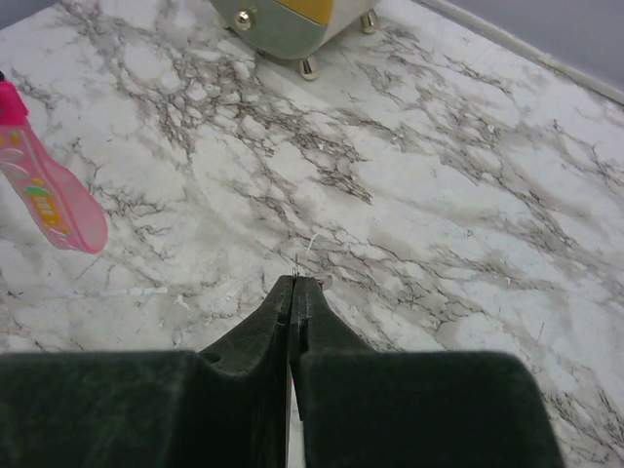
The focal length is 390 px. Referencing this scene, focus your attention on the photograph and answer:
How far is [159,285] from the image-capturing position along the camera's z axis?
1.171 ft

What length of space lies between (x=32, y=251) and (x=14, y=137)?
29.3 cm

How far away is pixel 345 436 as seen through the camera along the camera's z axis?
0.101 ft

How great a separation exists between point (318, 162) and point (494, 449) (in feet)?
1.337

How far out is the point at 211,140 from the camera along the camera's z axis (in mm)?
437

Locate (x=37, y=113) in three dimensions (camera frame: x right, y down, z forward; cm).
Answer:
(-33.0, -14.6, 45.2)

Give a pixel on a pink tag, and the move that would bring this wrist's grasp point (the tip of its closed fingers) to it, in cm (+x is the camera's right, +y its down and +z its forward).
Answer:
(50, 201), offset (-10.4, -3.3, 1.0)

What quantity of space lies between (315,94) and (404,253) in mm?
233

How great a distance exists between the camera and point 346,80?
48.7 cm

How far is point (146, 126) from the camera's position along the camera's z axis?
1.462 feet

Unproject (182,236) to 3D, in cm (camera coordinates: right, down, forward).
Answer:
(-13.0, 0.1, 38.1)

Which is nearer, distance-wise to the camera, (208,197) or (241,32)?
(208,197)

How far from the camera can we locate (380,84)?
1.591ft

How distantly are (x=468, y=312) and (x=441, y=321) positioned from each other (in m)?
0.028

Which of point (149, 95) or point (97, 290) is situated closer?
point (97, 290)

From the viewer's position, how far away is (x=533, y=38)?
531 mm

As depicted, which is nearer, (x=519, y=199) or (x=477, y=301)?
(x=477, y=301)

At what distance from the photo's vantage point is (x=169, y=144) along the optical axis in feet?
1.422
